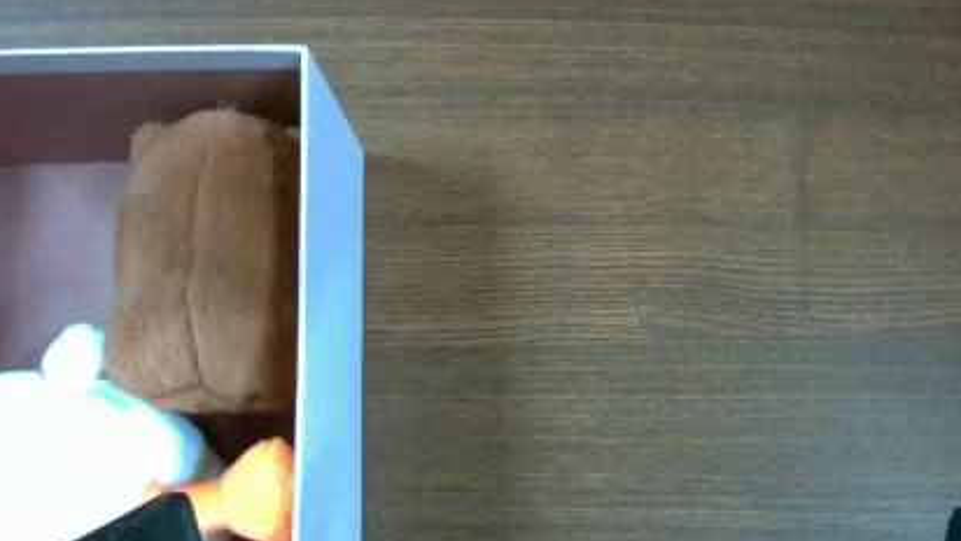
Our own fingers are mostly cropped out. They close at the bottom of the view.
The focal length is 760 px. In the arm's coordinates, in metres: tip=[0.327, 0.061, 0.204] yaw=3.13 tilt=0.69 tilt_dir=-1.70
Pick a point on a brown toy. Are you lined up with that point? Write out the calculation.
Brown toy: at (199, 350)
Where the gripper would land if lowered straight down: (533, 480)
Gap right in the picture ≈ -0.108 m
Gap up in the picture ≈ 0.041 m
Picture right, in the arm's axes = (cos(yaw), sin(yaw)) = (cos(3.13), sin(3.13)) = (-1.000, 0.012)
Picture up, in the arm's axes = (-sin(yaw), cos(yaw)) = (-0.012, -1.000)
Move = gap right · picture right + gap up · picture up = -0.108 · (-1.000, 0.012) + 0.041 · (-0.012, -1.000) = (0.108, -0.042) m
Target = tip + move = (0.327, 0.061) + (0.108, -0.042) = (0.435, 0.019) m
Distance to move = √(0.108² + (-0.042)²) = 0.116 m
Lined up (within 0.02 m)? 0.116 ≥ 0.02, so no
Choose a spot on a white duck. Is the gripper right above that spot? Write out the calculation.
White duck: at (38, 448)
Where the gripper would land if lowered straight down: (533, 480)
Gap right in the picture ≈ -0.157 m
Gap up in the picture ≈ 0.010 m
Picture right, in the arm's axes = (cos(yaw), sin(yaw)) = (cos(3.13), sin(3.13)) = (-1.000, 0.012)
Picture up, in the arm's axes = (-sin(yaw), cos(yaw)) = (-0.012, -1.000)
Move = gap right · picture right + gap up · picture up = -0.157 · (-1.000, 0.012) + 0.010 · (-0.012, -1.000) = (0.157, -0.012) m
Target = tip + move = (0.327, 0.061) + (0.157, -0.012) = (0.484, 0.049) m
Distance to move = √(0.157² + (-0.012)²) = 0.157 m
Lined up (within 0.02 m)? 0.157 ≥ 0.02, so no
